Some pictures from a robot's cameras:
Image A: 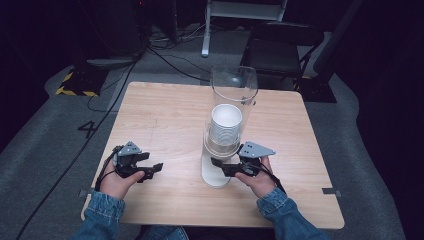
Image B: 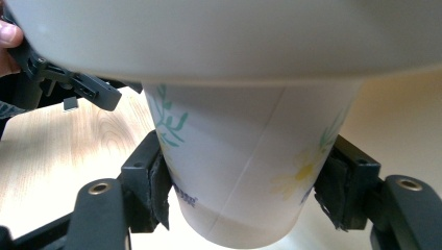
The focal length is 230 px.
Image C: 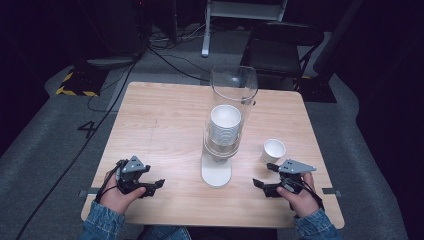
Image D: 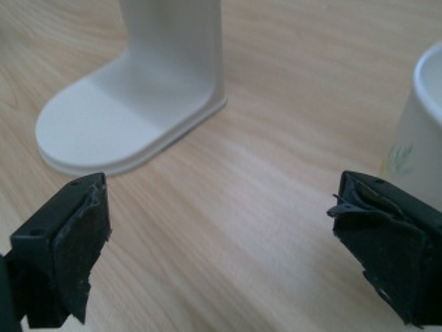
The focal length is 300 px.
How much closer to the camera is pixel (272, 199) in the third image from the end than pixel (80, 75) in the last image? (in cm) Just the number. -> 18.0
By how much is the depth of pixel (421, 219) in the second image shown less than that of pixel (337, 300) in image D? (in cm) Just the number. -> 8.1
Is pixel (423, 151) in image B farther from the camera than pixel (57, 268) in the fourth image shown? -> yes
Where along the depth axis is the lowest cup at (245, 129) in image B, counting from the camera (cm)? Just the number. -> 5.2
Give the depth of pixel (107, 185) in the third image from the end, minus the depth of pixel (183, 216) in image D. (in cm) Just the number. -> -9.6
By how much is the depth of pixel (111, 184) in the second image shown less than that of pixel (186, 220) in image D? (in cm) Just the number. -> 9.4
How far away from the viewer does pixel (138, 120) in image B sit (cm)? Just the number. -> 33.5
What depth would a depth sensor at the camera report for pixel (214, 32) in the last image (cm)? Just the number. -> 18.1
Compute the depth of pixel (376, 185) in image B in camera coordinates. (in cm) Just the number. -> 6.9
